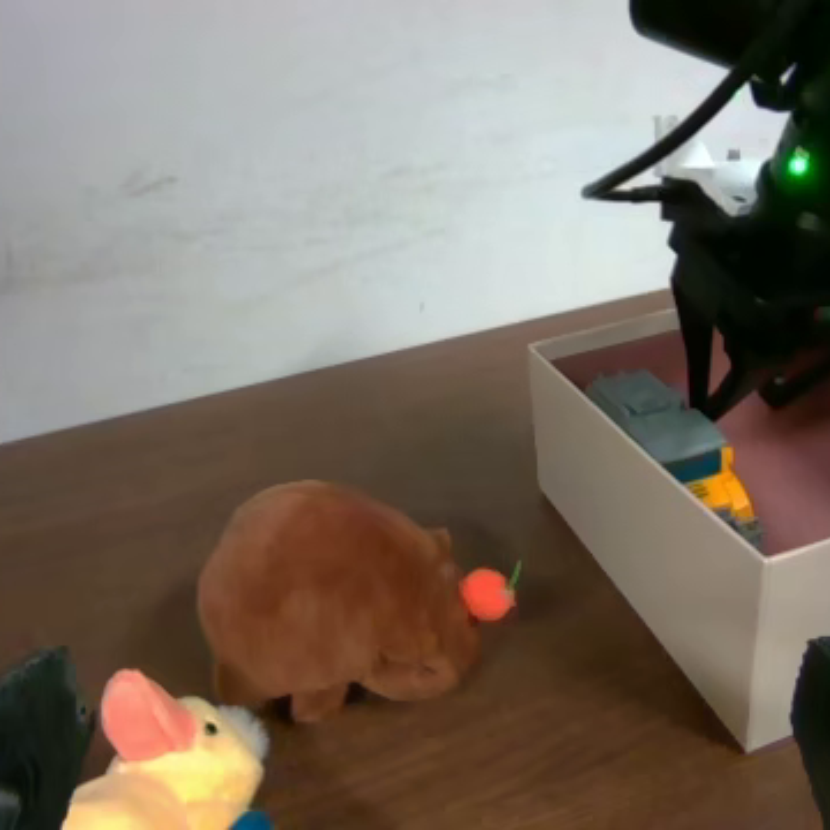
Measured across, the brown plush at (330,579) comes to 10.4 centimeters.
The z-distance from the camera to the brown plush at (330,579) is 28.3 centimeters.
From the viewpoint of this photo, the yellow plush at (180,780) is 24.1 centimeters away.
